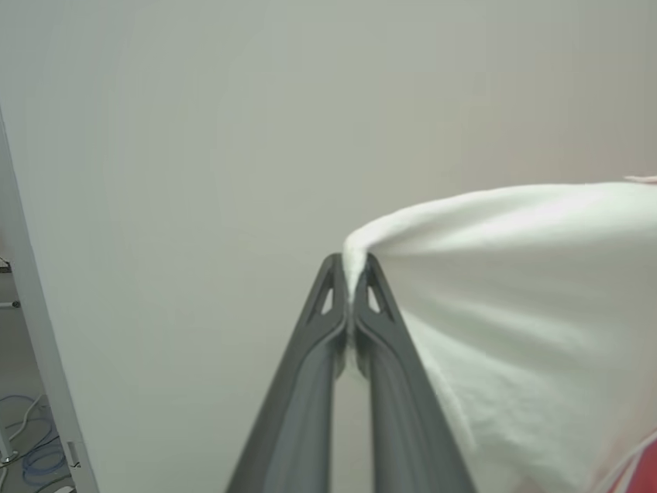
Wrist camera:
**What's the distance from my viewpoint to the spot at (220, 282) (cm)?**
Estimated at 32.9 cm.

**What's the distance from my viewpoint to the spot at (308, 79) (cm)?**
Estimated at 27.8 cm.

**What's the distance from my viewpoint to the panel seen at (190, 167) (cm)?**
Estimated at 30.4 cm.

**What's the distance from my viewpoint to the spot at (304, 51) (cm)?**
Estimated at 27.3 cm.

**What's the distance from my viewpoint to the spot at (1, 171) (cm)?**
Estimated at 29.2 cm.

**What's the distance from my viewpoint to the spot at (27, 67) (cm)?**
Estimated at 28.4 cm.

